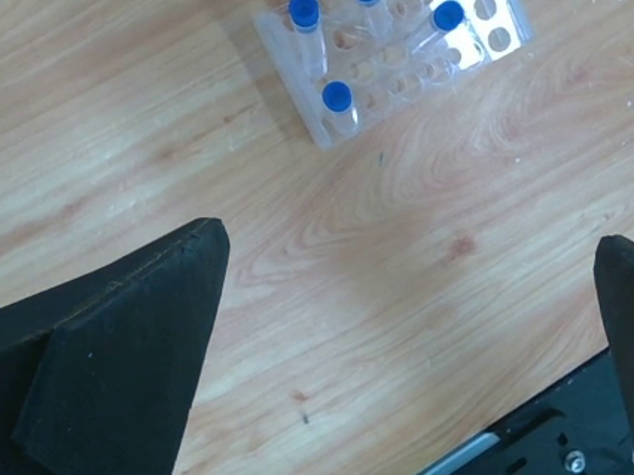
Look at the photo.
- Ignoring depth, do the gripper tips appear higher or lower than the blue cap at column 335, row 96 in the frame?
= Lower.
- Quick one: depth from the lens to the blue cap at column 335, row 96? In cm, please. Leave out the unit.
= 28.3
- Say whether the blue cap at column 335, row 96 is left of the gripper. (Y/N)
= Y.
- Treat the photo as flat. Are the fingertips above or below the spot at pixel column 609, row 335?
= Above.
